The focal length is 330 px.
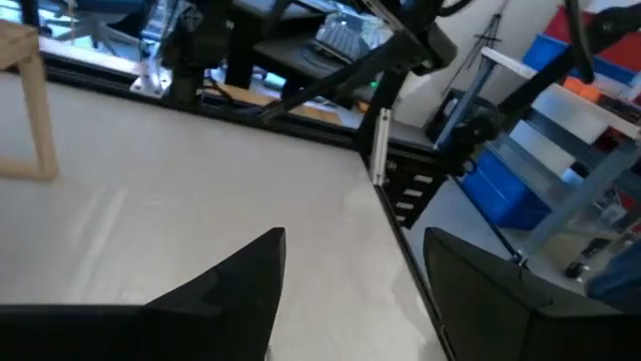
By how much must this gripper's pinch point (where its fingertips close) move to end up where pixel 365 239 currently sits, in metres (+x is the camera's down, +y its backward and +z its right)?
(0.063, -0.375, 0.052)

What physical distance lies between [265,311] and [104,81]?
0.628 m

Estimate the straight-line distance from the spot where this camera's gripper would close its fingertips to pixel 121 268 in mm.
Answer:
305

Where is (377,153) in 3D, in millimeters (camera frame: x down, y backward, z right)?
(-59, -638, 106)

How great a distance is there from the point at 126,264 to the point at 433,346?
0.349m

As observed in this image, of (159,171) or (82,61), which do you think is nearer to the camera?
(159,171)

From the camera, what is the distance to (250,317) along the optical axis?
72 mm

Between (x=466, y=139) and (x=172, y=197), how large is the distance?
0.620 m

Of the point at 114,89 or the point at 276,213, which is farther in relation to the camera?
the point at 114,89

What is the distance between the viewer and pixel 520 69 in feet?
6.917

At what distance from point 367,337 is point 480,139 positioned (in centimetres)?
54.4

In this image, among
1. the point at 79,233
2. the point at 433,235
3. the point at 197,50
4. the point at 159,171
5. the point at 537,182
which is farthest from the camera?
the point at 537,182

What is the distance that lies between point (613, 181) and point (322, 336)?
2.129 metres

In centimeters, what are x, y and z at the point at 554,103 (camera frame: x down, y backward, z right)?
(-67.3, -269.8, 194.3)

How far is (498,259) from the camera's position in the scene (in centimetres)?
7.9

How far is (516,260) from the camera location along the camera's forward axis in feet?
7.018

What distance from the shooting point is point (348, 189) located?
0.576 meters

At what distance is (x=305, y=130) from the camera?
66.9 centimetres

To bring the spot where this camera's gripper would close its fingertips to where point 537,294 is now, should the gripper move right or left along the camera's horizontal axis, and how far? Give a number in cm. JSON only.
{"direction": "right", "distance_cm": 3.1}

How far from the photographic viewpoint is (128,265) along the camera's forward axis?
325 mm

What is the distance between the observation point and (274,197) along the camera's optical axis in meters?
0.488

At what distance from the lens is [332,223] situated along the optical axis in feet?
1.601

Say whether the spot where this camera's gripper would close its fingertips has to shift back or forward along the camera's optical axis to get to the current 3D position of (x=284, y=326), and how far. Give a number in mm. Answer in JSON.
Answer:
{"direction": "forward", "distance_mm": 223}

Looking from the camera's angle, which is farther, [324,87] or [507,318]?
[324,87]

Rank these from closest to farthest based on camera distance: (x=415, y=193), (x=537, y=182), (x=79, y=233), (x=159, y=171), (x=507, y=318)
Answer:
1. (x=507, y=318)
2. (x=79, y=233)
3. (x=159, y=171)
4. (x=415, y=193)
5. (x=537, y=182)

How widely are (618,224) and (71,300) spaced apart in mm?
2749

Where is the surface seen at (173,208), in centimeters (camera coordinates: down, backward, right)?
(3.0, -40.4, -18.7)
